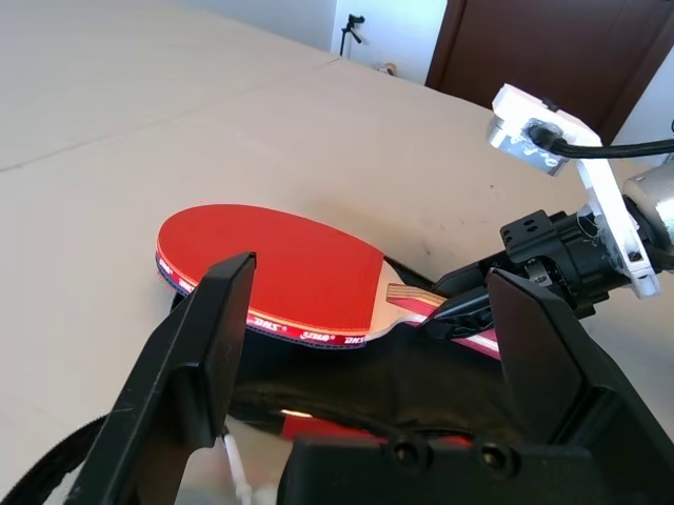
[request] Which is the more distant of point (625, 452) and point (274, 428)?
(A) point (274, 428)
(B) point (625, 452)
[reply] (A) point (274, 428)
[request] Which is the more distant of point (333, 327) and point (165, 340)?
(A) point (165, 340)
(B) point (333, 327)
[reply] (B) point (333, 327)
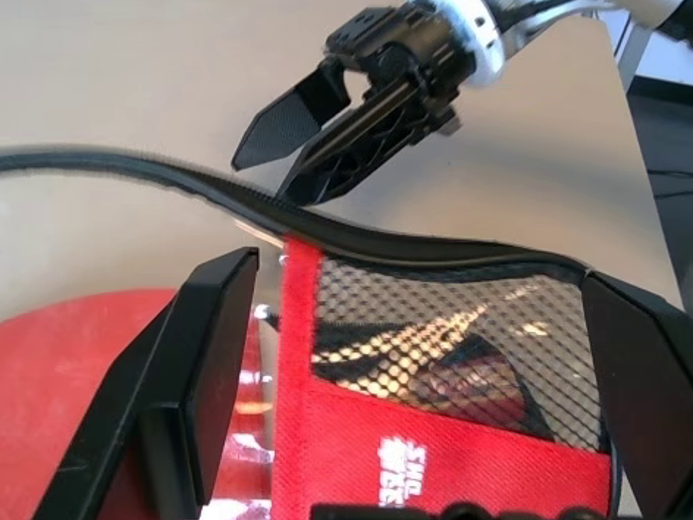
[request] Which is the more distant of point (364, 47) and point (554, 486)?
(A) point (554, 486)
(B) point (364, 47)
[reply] (B) point (364, 47)
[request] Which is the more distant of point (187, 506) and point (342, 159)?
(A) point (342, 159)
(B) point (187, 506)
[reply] (A) point (342, 159)
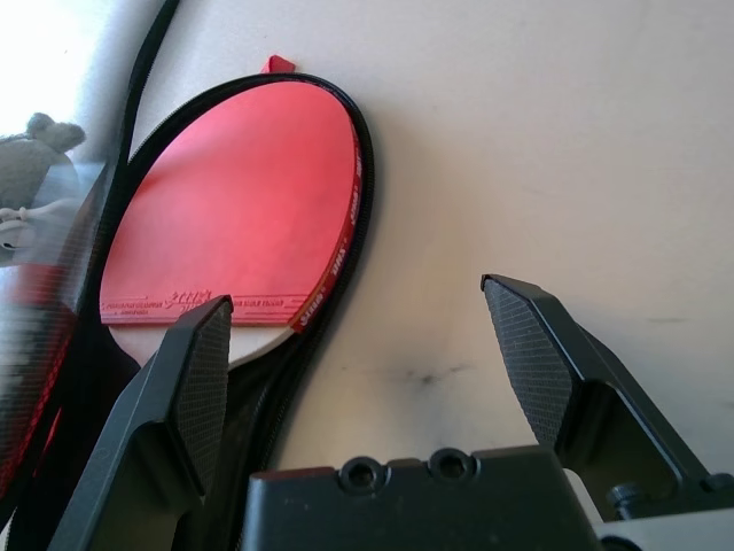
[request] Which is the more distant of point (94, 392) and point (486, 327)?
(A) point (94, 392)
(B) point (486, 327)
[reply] (A) point (94, 392)
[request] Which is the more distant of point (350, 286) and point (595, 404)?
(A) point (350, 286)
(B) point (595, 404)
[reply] (A) point (350, 286)
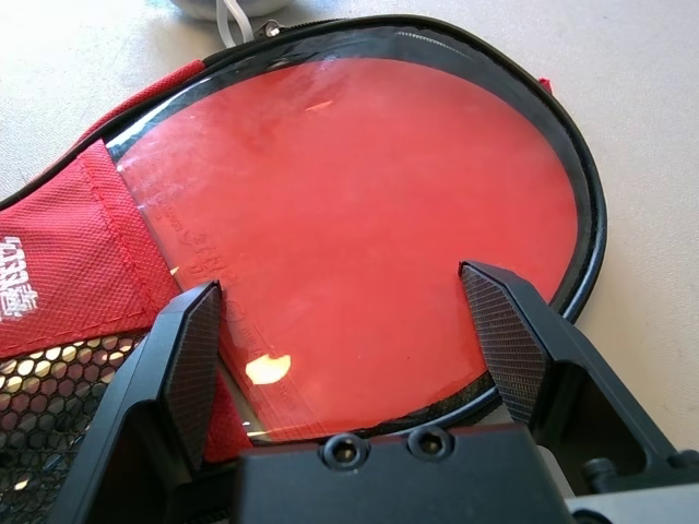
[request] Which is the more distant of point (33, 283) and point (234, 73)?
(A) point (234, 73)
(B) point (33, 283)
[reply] (A) point (234, 73)
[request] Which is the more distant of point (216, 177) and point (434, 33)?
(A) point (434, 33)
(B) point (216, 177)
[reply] (A) point (434, 33)
